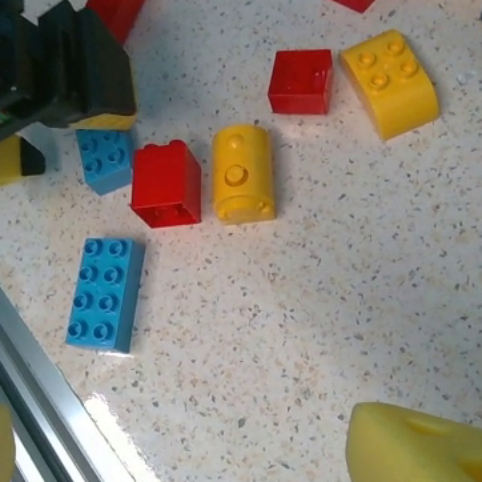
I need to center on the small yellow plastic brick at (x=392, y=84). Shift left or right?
right
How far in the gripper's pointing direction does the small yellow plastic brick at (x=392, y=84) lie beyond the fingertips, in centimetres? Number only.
21.8
